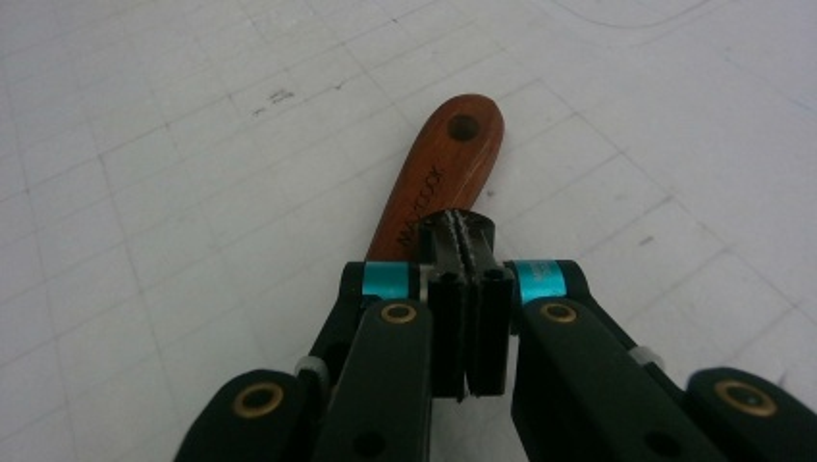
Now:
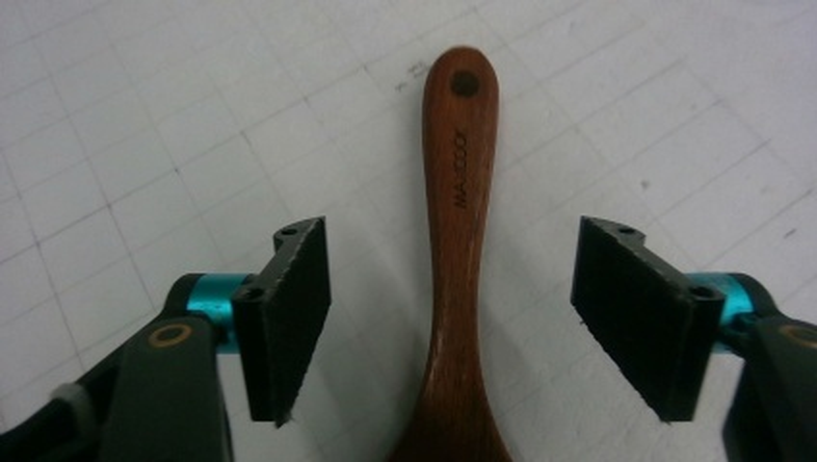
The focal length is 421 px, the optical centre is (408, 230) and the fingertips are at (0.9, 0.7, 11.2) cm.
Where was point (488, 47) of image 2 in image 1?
[348, 74]
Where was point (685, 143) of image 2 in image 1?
[536, 153]
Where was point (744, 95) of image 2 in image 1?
[601, 108]
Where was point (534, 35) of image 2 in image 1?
[395, 63]
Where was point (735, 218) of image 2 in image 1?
[585, 226]
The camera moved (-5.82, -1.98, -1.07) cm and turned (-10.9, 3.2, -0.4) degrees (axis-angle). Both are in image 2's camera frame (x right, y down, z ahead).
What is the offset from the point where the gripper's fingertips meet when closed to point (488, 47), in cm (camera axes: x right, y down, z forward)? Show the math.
In image 1: (348, 74)
Lens distortion: small
With the camera's turn undone = (348, 74) rotated by (10.9, -3.2, 0.4) degrees = (318, -28)
Disparity in x = 318 - 488 = -170 px
Pixels from centre = 318 - 408 = -90 px
Depth = (focal length · move right - pixels from centre · move ahead) / disparity = (421 · (-5.82) - (-90) · (-1.07)) / (-170) = (-2450.22 - 96.3) / (-170) = -2546.52 / (-170) = 15.0 cm
Right of the camera = (x - centre x) · depth / focal length = (488 - 408) · 15.0 / 421 = 2.9 cm
Down from the camera = (y - centre y) · depth / focal length = (47 - 230) · 15.0 / 421 = -6.5 cm
From the fingertips = (right, down, depth) - fingertips = (2.9, -6.5, 15.0) - (0.9, 0.7, 11.2) = (2.0, -7.2, 3.8) cm
Between the fingers? no
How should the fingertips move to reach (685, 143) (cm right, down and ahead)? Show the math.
In image 1: (536, 153)
Lens distortion: small
With the camera's turn undone = (536, 153) rotated by (10.9, -3.2, 0.4) degrees = (518, 69)
Disparity in x = 518 - 685 = -167 px
Pixels from centre = 518 - 408 = 110 px
Depth = (focal length · move right - pixels from centre · move ahead) / disparity = (421 · (-5.82) - 110 · (-1.07)) / (-167) = (-2450.22 - (-117.7)) / (-167) = -2332.52 / (-167) = 14.0 cm
Right of the camera = (x - centre x) · depth / focal length = (685 - 408) · 14.0 / 421 = 9.2 cm
Down from the camera = (y - centre y) · depth / focal length = (143 - 230) · 14.0 / 421 = -2.9 cm
From the fingertips = (right, down, depth) - fingertips = (9.2, -2.9, 14.0) - (0.9, 0.7, 11.2) = (8.3, -3.6, 2.8) cm
Between the fingers? no
